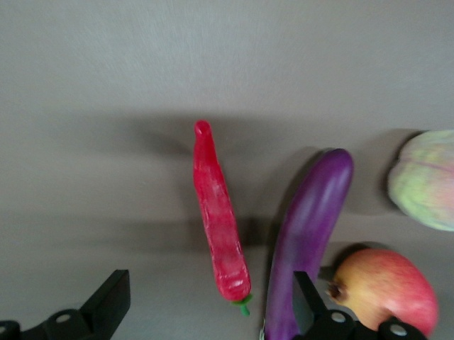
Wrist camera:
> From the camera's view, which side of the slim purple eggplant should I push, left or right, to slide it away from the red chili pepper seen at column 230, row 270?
left
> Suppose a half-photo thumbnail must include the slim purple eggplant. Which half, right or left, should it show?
right
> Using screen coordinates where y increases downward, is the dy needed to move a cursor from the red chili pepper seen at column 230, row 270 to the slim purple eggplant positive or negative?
negative
